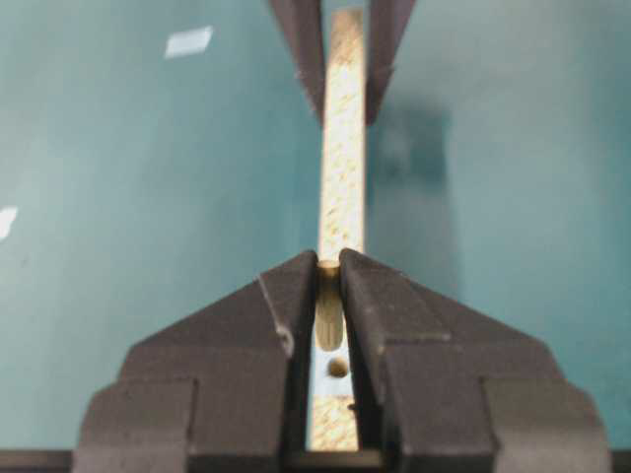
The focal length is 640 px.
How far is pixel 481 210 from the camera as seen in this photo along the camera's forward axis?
11.80 inches

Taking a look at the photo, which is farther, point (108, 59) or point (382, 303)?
point (108, 59)

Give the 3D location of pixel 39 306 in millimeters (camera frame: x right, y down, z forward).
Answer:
(-131, 30, 310)

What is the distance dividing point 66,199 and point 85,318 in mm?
79

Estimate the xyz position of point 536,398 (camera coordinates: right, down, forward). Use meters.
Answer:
(0.026, 0.018, 0.075)

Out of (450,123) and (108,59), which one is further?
(108,59)

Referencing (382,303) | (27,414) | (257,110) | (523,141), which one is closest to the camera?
(382,303)

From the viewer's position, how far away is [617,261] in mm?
274

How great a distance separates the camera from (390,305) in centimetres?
10.3

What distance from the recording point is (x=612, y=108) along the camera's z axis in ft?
1.053

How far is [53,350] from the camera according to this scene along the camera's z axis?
11.60 inches

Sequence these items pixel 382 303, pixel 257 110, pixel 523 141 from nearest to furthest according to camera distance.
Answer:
pixel 382 303
pixel 523 141
pixel 257 110

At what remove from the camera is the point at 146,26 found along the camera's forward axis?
425mm

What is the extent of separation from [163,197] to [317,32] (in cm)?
11.8

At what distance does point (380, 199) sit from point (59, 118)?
0.676 ft

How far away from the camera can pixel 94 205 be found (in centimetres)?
34.2

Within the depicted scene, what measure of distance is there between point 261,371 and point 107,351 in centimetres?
22.9

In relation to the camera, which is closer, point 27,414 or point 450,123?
point 27,414

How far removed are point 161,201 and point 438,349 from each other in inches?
10.63

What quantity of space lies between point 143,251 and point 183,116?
0.305 feet

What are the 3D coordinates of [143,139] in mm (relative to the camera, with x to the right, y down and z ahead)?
(-95, -60, 364)

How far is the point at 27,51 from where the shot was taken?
0.431m

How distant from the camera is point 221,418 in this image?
2.84 inches
